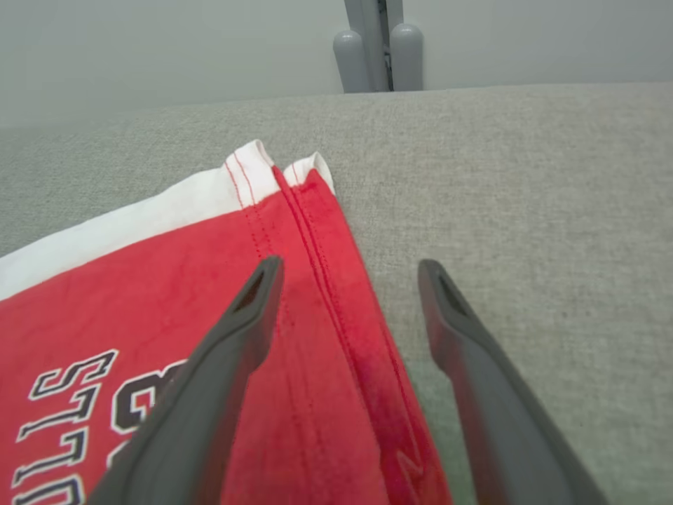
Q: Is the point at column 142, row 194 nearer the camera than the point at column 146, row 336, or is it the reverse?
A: point at column 146, row 336
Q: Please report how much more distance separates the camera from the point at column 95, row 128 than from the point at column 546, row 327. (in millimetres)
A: 134
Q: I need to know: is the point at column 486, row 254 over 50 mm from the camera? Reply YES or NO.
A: YES
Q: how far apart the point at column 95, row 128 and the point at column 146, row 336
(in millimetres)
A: 191
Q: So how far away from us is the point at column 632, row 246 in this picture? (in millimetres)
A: 110
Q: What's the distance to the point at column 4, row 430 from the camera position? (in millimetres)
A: 106
